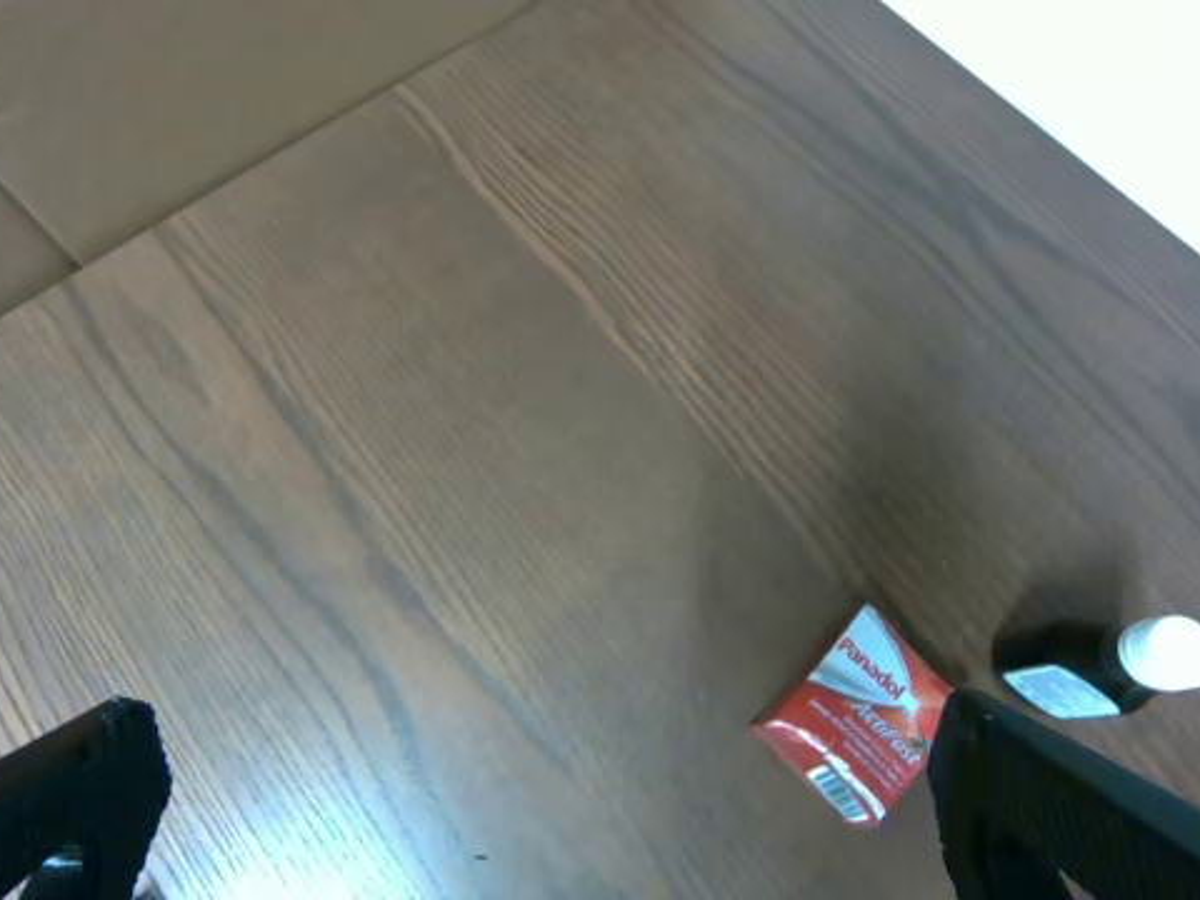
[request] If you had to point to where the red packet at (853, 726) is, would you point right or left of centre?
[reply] Right.
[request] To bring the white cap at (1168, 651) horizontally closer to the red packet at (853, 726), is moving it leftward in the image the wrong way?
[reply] No.
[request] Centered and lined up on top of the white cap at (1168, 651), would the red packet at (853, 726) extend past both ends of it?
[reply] Yes.
